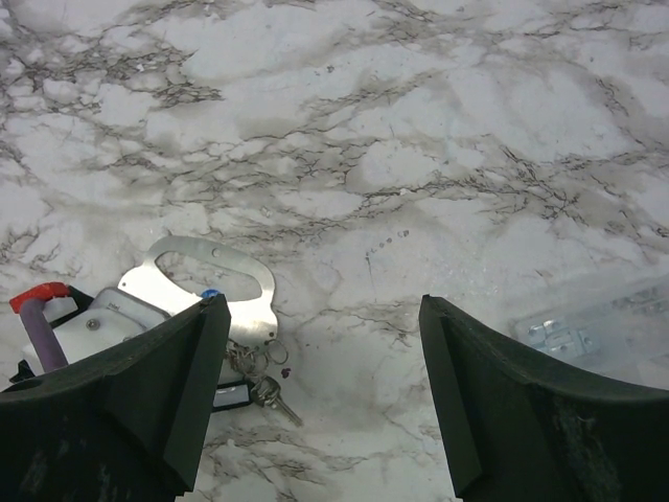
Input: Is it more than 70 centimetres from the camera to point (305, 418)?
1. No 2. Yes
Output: 1
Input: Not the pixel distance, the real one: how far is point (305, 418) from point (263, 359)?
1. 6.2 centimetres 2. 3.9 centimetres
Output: 1
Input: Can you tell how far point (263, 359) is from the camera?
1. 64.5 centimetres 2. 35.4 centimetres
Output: 2
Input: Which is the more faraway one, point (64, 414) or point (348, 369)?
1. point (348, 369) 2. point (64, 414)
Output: 1
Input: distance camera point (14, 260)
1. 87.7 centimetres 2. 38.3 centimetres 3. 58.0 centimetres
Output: 2
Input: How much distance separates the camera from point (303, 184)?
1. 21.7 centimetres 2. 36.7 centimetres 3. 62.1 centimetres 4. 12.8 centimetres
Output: 2
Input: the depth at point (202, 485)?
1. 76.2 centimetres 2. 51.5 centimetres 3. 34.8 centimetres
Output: 3
